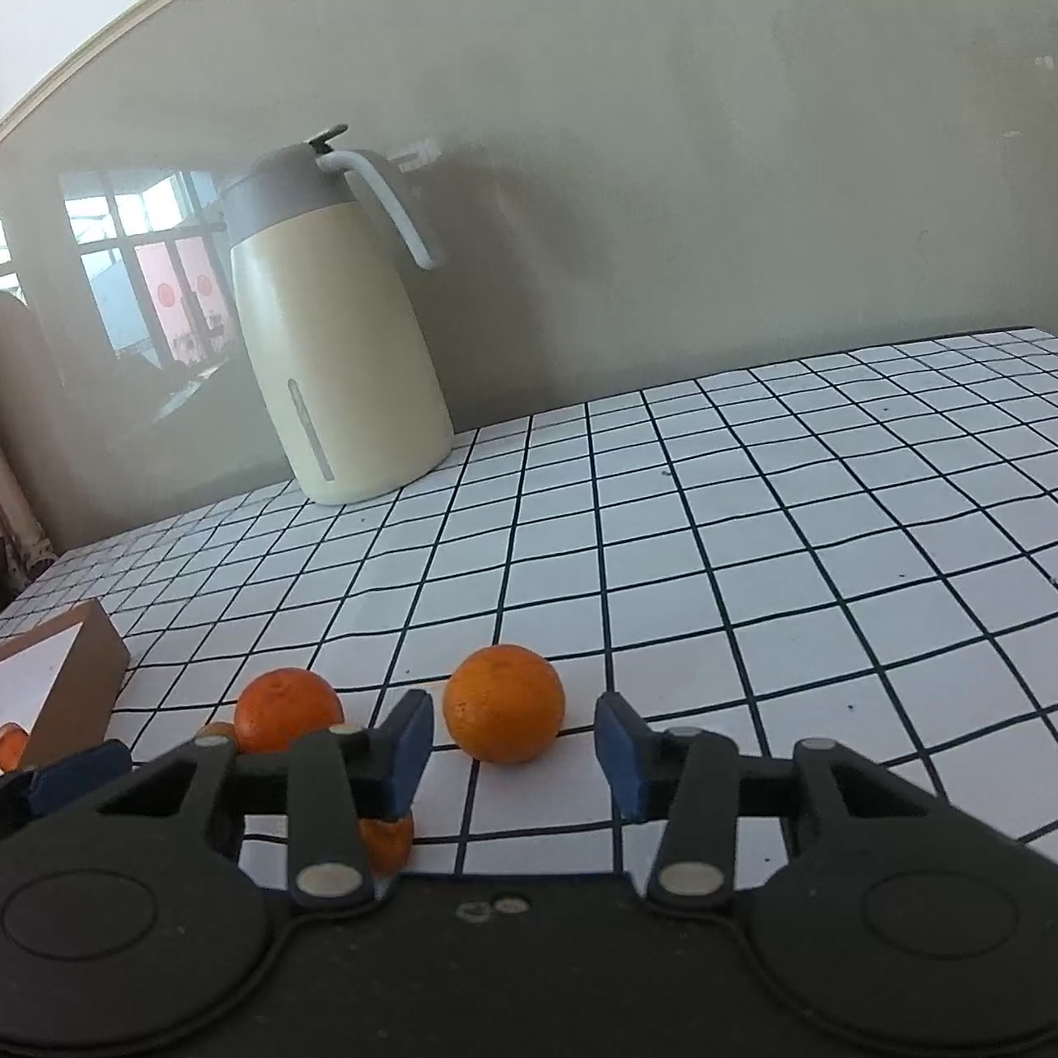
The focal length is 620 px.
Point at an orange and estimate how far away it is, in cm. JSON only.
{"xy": [502, 704], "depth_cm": 18.4}
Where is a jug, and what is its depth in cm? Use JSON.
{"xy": [342, 362], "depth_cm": 40.2}
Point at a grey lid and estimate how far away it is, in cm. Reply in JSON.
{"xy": [287, 184], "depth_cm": 34.8}
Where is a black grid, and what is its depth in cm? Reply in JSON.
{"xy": [923, 552], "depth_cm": 22.1}
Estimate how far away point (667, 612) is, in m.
0.244
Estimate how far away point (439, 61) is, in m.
0.392
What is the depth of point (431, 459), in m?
0.458
